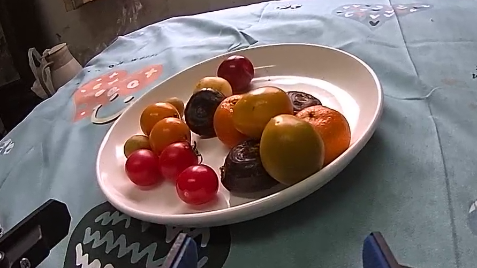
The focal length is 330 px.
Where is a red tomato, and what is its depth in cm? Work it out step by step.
Location: (198, 181)
Opposite edges: (176, 184), (218, 184)
Span in the image = 218 - 176 = 42 px
Actual span ≈ 2.9 cm
Distance from the camera = focal length · actual span / span in the image = 330 · 2.9 / 42 = 22.8 cm
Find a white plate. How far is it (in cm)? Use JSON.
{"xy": [341, 80], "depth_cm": 30.3}
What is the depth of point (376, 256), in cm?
10.5
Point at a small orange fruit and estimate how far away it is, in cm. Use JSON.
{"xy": [332, 126], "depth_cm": 21.7}
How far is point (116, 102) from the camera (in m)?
0.383
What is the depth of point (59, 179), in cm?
29.3
